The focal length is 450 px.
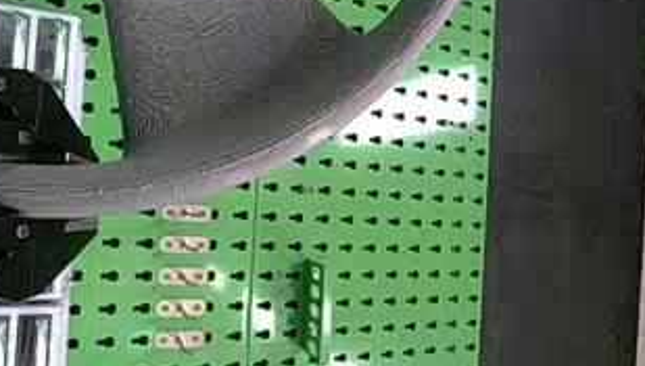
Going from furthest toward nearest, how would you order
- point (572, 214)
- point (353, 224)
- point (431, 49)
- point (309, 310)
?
point (572, 214) > point (431, 49) > point (353, 224) > point (309, 310)

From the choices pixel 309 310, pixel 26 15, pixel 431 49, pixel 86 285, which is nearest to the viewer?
pixel 26 15

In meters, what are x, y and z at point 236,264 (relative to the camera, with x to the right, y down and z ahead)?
(-0.140, 0.133, 0.724)

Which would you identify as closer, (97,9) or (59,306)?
(59,306)

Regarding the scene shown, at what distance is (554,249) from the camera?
1.118 metres

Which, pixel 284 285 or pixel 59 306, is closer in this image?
pixel 59 306

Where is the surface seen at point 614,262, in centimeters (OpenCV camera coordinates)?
(74.1, 20.3, 121.1)

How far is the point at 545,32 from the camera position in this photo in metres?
1.106

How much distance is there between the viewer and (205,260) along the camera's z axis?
700mm

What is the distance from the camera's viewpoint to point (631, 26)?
124.8 cm

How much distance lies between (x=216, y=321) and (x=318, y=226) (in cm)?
23.2

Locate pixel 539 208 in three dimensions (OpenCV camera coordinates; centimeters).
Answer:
(50.4, 5.9, 110.1)

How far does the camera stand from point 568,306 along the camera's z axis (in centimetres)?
113.4

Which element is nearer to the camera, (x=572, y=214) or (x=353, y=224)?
(x=353, y=224)

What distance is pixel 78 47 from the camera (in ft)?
1.726

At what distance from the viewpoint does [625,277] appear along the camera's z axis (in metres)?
1.225

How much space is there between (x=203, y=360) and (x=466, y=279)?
1.746 ft

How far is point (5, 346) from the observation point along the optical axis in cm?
45.0

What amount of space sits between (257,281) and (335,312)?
0.511 feet

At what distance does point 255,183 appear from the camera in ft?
2.434

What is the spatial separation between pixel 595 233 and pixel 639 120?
1.100ft

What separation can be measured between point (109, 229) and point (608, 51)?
49.02 inches

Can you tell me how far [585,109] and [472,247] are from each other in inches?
20.49
